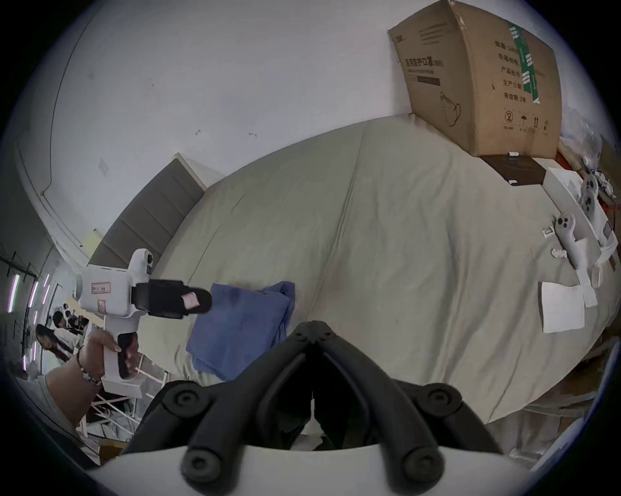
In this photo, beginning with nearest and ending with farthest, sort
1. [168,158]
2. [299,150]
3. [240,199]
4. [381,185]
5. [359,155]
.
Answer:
[381,185] < [359,155] < [240,199] < [299,150] < [168,158]

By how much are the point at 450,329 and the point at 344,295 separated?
172 mm

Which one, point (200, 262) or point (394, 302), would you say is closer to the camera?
point (394, 302)

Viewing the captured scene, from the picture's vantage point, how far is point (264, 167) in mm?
880

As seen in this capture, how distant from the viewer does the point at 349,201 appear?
428 millimetres

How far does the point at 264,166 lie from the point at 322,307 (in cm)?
84.8

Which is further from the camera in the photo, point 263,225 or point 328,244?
point 263,225

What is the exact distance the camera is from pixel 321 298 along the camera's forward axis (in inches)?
11.90

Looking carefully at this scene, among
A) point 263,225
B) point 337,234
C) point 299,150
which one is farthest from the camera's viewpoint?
point 299,150

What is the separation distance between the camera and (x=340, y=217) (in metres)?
0.406

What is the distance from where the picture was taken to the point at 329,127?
88.2cm

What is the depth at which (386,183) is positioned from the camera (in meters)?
0.418

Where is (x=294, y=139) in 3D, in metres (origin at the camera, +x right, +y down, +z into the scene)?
(-0.092, -0.642, 0.961)

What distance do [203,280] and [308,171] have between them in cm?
50.0

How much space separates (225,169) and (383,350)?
1.355 m

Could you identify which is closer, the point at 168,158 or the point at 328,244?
the point at 328,244

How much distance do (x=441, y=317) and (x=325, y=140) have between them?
34.16 inches

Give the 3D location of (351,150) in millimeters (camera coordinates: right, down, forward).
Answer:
(154, -368, 615)

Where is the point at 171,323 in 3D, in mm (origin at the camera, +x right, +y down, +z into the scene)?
(-422, 229, 424)

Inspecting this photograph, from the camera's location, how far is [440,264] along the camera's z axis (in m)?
0.248

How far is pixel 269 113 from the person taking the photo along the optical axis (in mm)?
836

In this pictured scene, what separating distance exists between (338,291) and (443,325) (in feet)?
0.570

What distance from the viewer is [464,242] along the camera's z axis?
0.248 m
